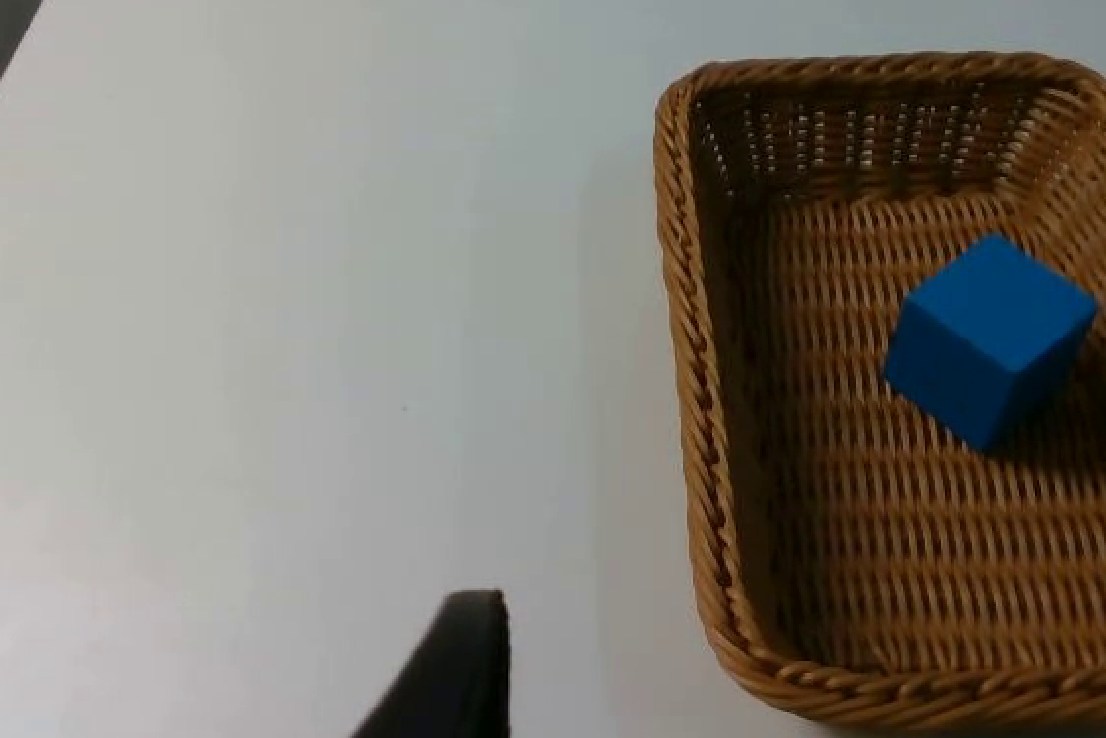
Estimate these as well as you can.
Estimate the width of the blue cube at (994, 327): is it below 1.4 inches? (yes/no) no
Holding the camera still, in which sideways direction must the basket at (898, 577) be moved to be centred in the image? left
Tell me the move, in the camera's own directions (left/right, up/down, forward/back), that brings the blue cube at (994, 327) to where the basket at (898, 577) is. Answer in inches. left by 1.4 inches / down by 3.5 inches / back by 0.1 inches
